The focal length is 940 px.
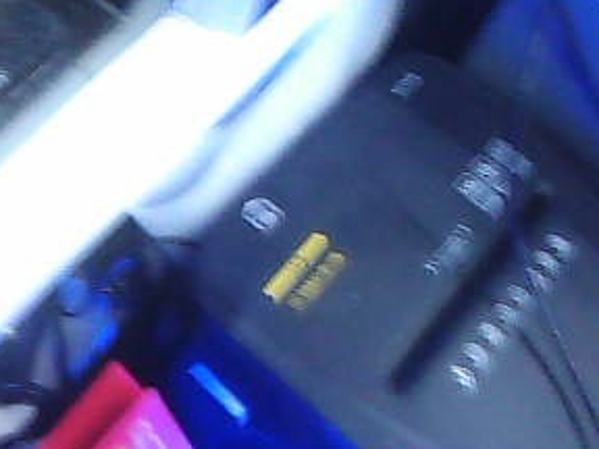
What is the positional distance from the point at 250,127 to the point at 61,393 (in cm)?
28.1

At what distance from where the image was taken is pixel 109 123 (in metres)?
0.40

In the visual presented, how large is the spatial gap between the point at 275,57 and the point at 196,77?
0.06 m

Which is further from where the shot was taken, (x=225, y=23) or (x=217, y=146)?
(x=217, y=146)

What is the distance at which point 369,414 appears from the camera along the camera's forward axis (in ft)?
2.19

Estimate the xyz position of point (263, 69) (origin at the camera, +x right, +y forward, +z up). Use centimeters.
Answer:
(-1.8, 47.1, 7.8)

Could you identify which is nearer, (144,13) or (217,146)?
(144,13)

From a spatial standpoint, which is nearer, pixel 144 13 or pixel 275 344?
pixel 144 13

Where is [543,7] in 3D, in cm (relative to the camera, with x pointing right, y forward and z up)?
(18.8, 74.6, 16.9)

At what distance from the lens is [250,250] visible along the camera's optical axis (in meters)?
0.70

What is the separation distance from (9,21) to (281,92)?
36.7 cm

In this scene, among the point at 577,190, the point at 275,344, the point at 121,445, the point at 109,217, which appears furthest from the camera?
the point at 577,190

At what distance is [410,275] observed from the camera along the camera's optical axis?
722mm

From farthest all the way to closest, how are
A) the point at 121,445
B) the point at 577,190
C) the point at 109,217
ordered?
the point at 577,190
the point at 121,445
the point at 109,217

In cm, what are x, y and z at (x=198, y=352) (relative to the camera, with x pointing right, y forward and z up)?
(-7.7, 71.7, -9.7)

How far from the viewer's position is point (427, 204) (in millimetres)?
755

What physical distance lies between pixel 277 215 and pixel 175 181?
0.08 meters

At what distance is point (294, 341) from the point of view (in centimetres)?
67.6

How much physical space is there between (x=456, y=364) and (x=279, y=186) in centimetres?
18.5

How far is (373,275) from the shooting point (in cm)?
71.4

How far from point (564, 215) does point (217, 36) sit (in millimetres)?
436

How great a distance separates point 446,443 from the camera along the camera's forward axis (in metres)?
0.67

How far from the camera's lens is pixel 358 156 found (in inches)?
29.93
